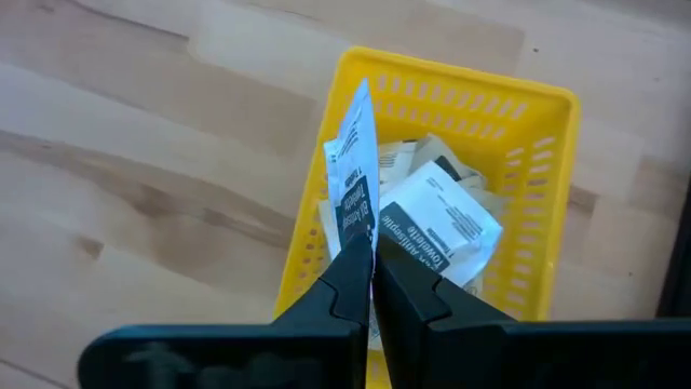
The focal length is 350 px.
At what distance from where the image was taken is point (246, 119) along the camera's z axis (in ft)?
0.741

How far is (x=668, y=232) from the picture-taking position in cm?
20.6

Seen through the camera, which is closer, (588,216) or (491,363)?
(491,363)

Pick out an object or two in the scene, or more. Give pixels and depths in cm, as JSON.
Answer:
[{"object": "small yellow bin", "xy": [540, 249], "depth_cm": 15.7}]

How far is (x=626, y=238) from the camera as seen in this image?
0.677 feet

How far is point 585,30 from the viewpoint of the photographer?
223 millimetres

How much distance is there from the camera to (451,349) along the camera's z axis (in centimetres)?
5.2

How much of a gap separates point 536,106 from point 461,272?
0.091m

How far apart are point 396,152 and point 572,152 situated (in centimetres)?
7.9

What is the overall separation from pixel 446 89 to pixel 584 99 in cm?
10.8

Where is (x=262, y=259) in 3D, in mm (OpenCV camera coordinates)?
(-49, 40, 214)

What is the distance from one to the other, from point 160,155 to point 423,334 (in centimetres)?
21.6

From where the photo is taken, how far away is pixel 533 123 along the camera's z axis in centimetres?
18.0

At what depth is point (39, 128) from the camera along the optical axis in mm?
232

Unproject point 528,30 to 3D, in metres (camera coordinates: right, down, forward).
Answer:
(0.119, -0.105, 0.225)

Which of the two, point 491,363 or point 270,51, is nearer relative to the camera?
point 491,363

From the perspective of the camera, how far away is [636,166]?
211mm

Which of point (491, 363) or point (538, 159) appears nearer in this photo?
point (491, 363)
